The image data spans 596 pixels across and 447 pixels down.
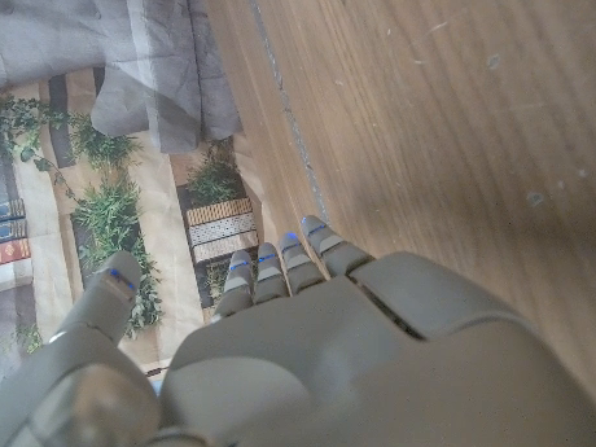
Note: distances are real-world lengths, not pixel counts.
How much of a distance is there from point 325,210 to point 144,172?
356 mm

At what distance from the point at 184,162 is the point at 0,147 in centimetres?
30.1

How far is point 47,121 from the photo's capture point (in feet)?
1.455

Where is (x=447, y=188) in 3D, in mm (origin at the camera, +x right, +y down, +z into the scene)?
(66, -14, 142)

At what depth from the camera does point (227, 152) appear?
53.0 centimetres

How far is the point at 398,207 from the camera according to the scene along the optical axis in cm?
18.0

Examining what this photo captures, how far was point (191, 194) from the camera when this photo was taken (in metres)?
0.492

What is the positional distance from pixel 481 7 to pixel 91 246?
21.39 inches

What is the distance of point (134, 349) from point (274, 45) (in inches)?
17.67

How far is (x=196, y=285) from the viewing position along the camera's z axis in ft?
1.584

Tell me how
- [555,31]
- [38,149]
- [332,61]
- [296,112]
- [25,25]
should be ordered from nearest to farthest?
[555,31], [332,61], [296,112], [38,149], [25,25]

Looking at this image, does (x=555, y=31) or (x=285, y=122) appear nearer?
(x=555, y=31)

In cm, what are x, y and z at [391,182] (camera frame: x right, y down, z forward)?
(5.3, -2.2, 17.8)

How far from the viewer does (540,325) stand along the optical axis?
0.122m

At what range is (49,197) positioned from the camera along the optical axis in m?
0.436

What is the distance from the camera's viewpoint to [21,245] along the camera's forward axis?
0.416 metres

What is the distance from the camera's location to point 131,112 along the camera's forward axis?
49.5 cm

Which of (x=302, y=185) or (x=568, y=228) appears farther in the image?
(x=302, y=185)

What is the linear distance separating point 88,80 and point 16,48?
0.143 meters

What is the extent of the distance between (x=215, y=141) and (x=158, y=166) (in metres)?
0.112

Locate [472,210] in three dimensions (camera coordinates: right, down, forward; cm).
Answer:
(7.2, -0.5, 13.4)

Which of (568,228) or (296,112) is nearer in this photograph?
(568,228)

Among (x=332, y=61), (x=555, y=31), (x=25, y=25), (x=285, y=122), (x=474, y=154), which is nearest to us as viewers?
(x=555, y=31)
